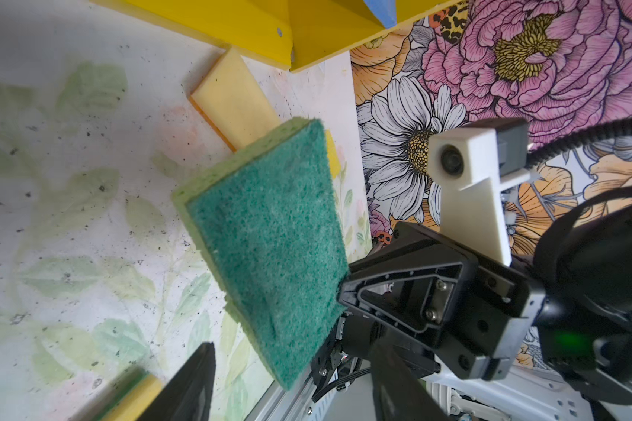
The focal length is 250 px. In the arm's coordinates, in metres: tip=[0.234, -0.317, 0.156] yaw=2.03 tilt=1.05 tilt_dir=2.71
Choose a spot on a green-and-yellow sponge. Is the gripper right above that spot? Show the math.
Green-and-yellow sponge: pixel (257, 209)
Spot straight below the gripper: (124, 305)
Offset right in the image ≈ -0.007 m (as if seen from straight overhead; perspective puts the point's pixel right of the landing spot)
Offset up in the image ≈ 0.054 m
Image right, in the arm's axes = (cos(yaw), sin(yaw)) = (cos(2.03), sin(2.03)) = (-0.443, 0.896)
Image up, in the arm's axes = (-sin(yaw), cos(yaw)) = (-0.896, -0.443)
Move = offset right · image right + offset up · image up = -0.007 · (-0.443, 0.896) + 0.054 · (-0.896, -0.443) = (-0.045, -0.030) m
Goal = tip + move = (0.234, -0.317) + (-0.045, -0.030) = (0.189, -0.347) m
Length of the move = √((-0.045)² + (-0.030)²) = 0.054 m
Lined up (within 0.02 m)? 0.054 ≥ 0.02, so no
